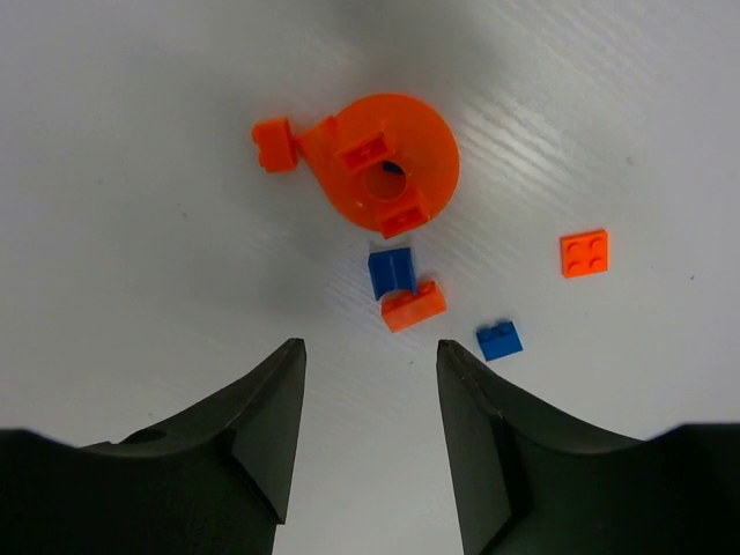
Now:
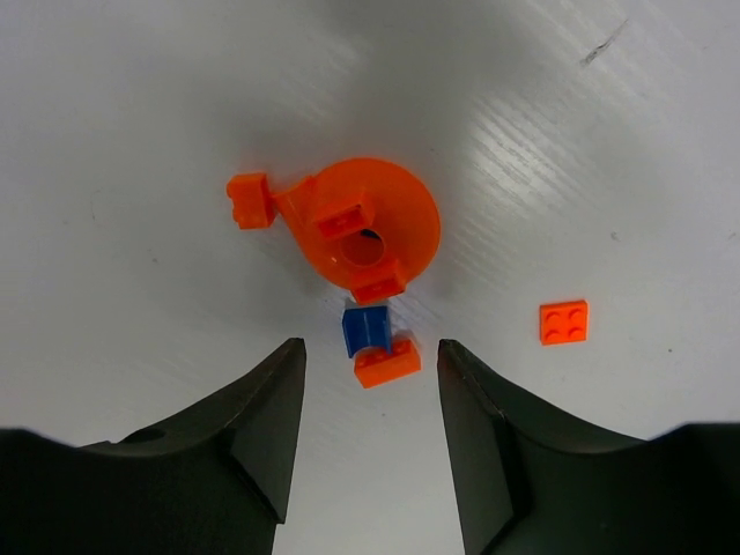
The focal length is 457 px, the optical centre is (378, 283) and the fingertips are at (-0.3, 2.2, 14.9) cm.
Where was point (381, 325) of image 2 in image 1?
[406, 266]
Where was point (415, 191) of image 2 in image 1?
[434, 123]
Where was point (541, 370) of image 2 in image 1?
[565, 305]
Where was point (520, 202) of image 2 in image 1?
[535, 130]
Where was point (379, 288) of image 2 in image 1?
[404, 219]
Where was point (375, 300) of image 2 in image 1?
[400, 232]
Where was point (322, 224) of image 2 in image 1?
[346, 155]
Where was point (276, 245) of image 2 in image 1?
[301, 189]
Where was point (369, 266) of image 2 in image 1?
[392, 200]
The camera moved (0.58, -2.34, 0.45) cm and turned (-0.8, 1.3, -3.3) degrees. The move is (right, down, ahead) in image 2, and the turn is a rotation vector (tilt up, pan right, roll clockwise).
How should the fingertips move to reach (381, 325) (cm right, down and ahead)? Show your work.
Same point in image 1: (406, 266)
Lens distortion: small
With the camera's turn undone = (406, 266) rotated by (0.8, -1.3, 3.3) degrees = (397, 261)
Parallax in y = 261 - 325 = -64 px
Pixels from centre = 261 - 283 = -22 px
Depth = (focal length * move down - pixels from centre * move ahead) / parallax = (457 * (-2.34) - (-22) * 0.45) / (-64) = (-1069.38 - (-9.9)) / (-64) = -1059.48 / (-64) = 16.6 cm
Right of the camera = (x - centre x) * depth / focal length = (381 - 378) * 16.6 / 457 = 0.1 cm
Down from the camera = (y - centre y) * depth / focal length = (325 - 283) * 16.6 / 457 = 1.5 cm
Offset = (right, down, depth) - fingertips = (0.1, 1.5, 16.6) - (-0.3, 2.2, 14.9) = (0.4, -0.7, 1.7) cm
Between the fingers? no
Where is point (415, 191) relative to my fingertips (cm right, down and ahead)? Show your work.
Same point in image 1: (434, 123)
Lens distortion: small
With the camera's turn undone = (434, 123) rotated by (0.8, -1.3, 3.3) degrees = (433, 119)
Parallax in y = 119 - 191 = -72 px
Pixels from centre = 119 - 283 = -164 px
Depth = (focal length * move down - pixels from centre * move ahead) / parallax = (457 * (-2.34) - (-164) * 0.45) / (-72) = (-1069.38 - (-73.8)) / (-72) = -995.58 / (-72) = 13.8 cm
Right of the camera = (x - centre x) * depth / focal length = (415 - 378) * 13.8 / 457 = 1.1 cm
Down from the camera = (y - centre y) * depth / focal length = (191 - 283) * 13.8 / 457 = -2.8 cm
Offset = (right, down, depth) - fingertips = (1.1, -2.8, 13.8) - (-0.3, 2.2, 14.9) = (1.4, -5.0, -1.1) cm
Between the fingers? no
